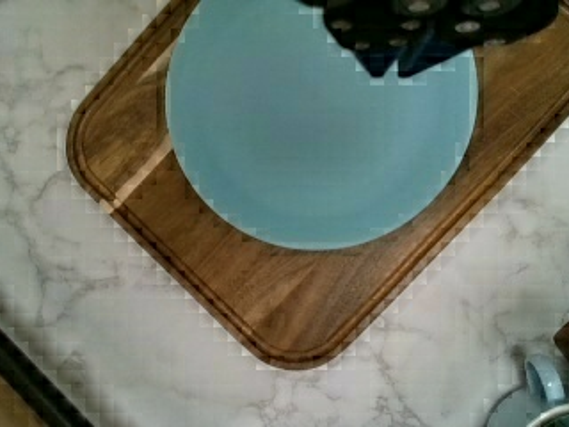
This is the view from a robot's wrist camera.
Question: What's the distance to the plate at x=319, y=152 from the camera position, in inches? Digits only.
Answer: 18.2

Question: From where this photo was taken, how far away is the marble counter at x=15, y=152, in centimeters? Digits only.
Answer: 51.1

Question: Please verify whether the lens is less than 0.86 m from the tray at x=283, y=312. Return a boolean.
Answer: true

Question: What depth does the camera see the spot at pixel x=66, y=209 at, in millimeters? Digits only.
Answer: 502

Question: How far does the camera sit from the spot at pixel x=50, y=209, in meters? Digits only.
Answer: 0.504

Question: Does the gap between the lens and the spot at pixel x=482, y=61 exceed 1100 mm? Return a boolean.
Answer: false

